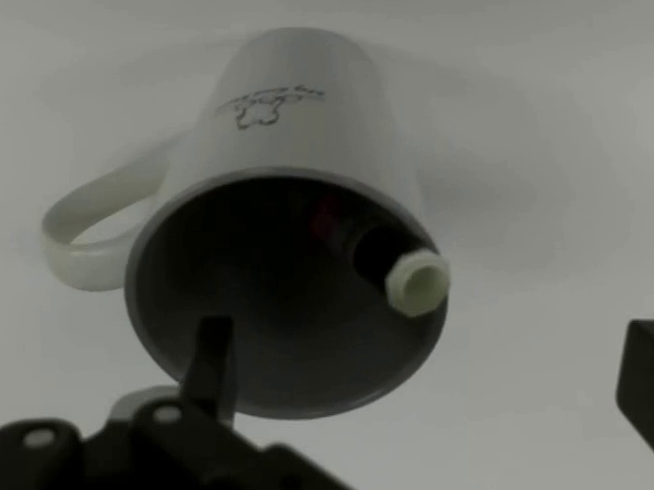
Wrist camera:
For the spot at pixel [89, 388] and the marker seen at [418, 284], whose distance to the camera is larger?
the spot at pixel [89, 388]
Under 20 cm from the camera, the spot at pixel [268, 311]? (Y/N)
N
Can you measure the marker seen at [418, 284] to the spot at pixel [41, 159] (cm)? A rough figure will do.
21 cm
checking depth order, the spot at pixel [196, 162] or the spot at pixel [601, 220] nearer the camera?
the spot at pixel [196, 162]
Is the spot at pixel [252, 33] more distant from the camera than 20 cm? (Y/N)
Y
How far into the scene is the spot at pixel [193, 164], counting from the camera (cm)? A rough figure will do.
18 cm
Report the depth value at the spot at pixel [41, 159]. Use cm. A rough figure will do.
31 cm
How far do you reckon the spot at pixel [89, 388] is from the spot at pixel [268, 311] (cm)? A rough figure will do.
20 cm
